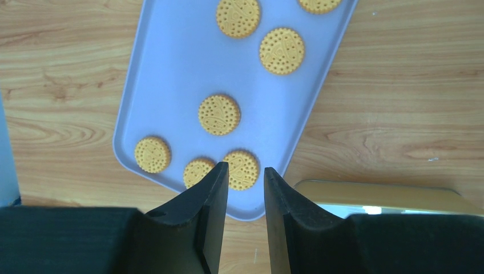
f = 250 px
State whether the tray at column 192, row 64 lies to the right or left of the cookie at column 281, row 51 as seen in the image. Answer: left
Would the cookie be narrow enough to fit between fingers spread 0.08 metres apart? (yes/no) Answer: Yes.
